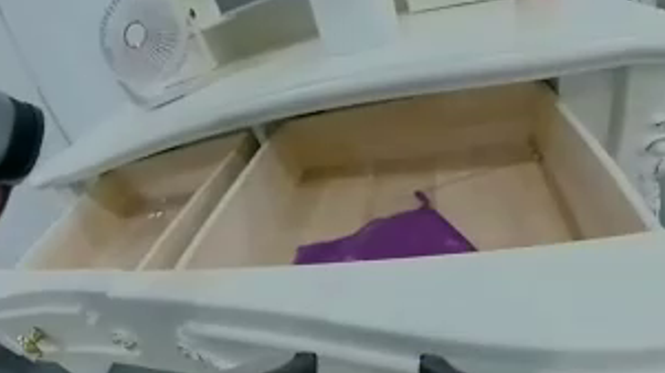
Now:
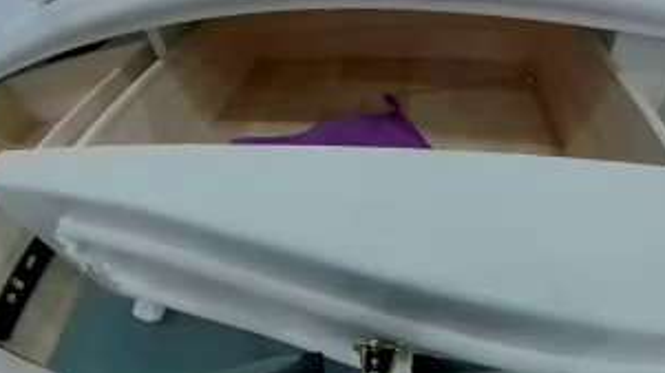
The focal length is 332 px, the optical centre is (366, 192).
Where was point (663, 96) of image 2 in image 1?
[609, 110]
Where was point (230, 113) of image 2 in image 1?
[307, 179]
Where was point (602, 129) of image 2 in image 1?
[556, 141]
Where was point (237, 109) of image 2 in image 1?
[312, 175]
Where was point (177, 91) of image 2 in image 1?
[275, 164]
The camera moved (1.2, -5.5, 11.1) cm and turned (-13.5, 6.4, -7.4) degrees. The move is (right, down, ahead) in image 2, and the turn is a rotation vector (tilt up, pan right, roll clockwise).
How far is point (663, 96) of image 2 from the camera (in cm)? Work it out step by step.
In image 1: (609, 110)
Lens distortion: too large to triangulate
Depth ≈ 19.0 cm
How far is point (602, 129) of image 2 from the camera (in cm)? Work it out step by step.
In image 1: (556, 141)
Lens distortion: too large to triangulate
Depth ≈ 17.4 cm
